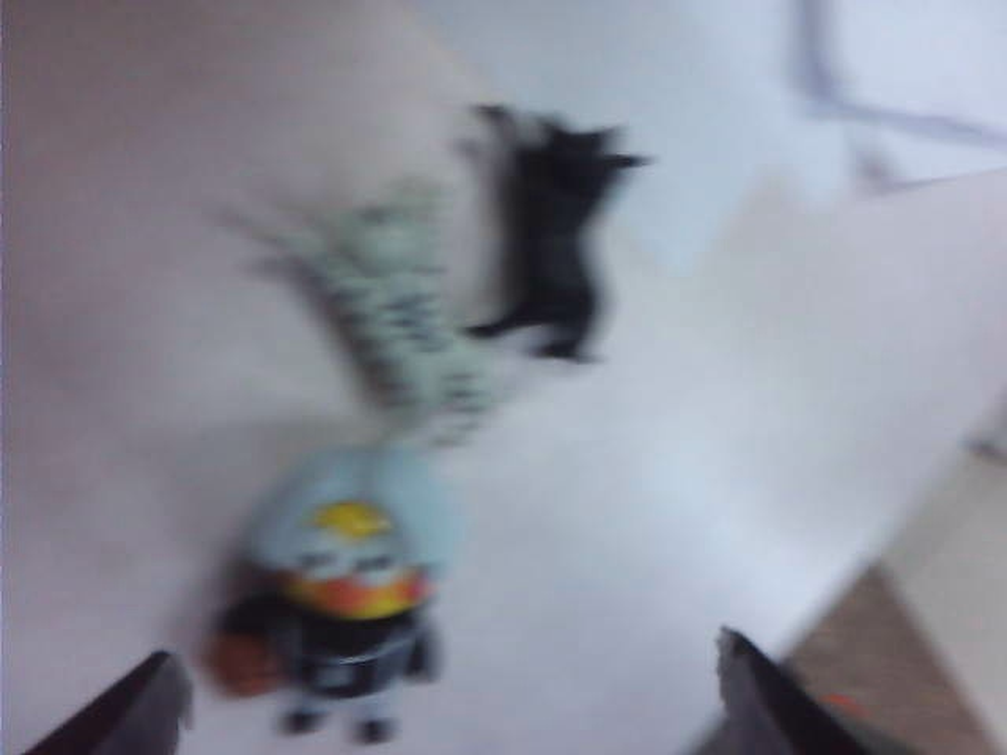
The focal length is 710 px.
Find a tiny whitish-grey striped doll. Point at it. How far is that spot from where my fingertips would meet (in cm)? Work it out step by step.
Where the fingertips would meet: pixel (447, 665), depth ~ 9.5 cm
Tiny whitish-grey striped doll: pixel (372, 260), depth ~ 15.9 cm
Ahead = object depth - fingertip depth = 15.9 - 9.5 = 6.4 cm
Right of the fingertips ~ -2.3 cm
Down from the fingertips ~ -6.4 cm
Straight-line distance = sqrt(ahead**2 + right**2 + down**2) = sqrt(6.4**2 + (-2.3)**2 + (-6.4)**2) = 9.3 cm
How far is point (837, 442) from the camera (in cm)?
20.6
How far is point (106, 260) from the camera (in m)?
0.143
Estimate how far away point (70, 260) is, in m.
0.141
